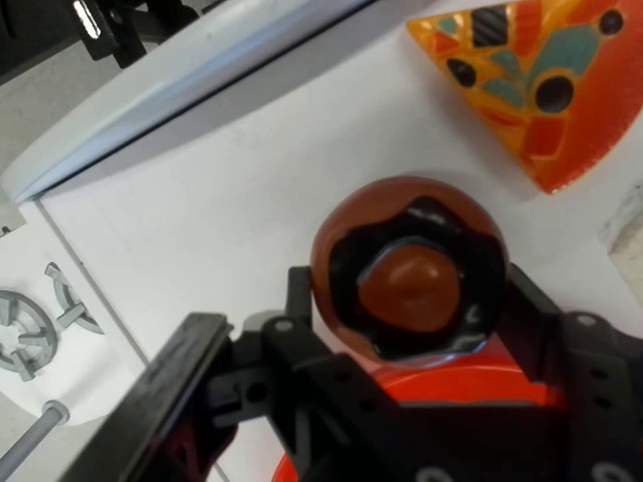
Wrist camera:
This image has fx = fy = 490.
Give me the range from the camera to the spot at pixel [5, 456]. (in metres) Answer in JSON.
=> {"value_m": 0.649}
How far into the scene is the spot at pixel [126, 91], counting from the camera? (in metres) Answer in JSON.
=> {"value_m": 0.126}
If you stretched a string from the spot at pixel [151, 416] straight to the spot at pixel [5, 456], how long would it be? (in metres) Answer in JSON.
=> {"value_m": 0.727}
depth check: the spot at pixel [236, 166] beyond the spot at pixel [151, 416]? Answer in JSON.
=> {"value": true}
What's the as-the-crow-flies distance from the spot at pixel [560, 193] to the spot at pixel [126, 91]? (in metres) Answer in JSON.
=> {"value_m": 0.140}
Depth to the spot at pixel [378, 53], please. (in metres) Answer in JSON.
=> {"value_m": 0.160}
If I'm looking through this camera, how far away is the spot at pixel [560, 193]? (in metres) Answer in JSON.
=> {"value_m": 0.168}
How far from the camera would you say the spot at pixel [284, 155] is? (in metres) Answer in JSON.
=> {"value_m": 0.178}
